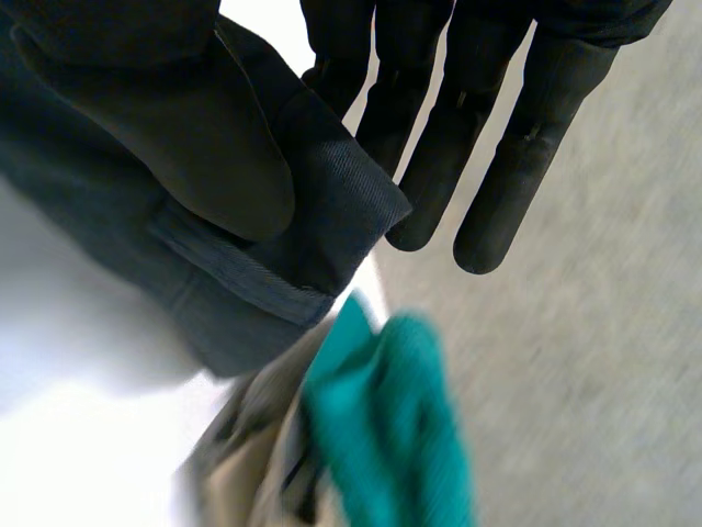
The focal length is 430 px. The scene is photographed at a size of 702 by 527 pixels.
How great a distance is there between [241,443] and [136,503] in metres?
0.060

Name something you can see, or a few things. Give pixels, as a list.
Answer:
- dark cloth (319, 210)

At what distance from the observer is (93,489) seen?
20.5cm

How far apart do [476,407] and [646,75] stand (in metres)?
0.506

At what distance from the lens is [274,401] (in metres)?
0.280

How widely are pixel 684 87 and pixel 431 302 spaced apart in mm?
409

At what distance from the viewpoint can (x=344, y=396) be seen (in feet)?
0.765

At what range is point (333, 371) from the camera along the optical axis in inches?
10.32

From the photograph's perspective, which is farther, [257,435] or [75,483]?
[257,435]

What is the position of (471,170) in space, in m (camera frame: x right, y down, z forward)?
(0.171, -0.123, 0.597)

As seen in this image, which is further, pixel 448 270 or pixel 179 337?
pixel 448 270

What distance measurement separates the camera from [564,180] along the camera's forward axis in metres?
0.562

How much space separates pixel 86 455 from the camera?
20.4 cm

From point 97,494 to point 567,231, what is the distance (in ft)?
1.887

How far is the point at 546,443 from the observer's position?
655 millimetres

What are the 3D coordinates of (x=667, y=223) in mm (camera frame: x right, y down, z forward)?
(400, -46, 535)

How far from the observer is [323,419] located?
0.228 m

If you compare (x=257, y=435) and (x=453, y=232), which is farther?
(x=453, y=232)
